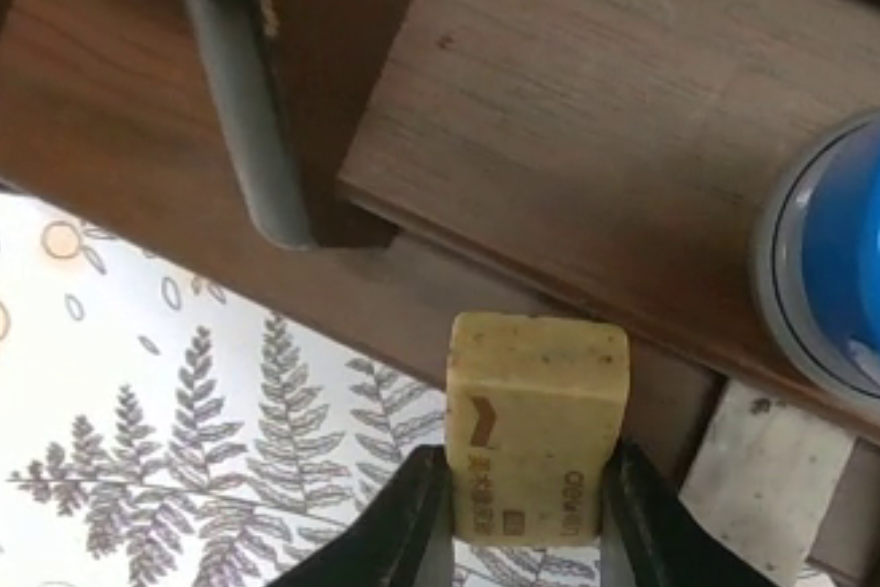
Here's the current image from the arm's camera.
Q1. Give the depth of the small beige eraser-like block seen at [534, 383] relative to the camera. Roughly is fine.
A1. roughly 13 centimetres

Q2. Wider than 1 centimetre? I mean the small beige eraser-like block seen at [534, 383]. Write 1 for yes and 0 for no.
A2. 1

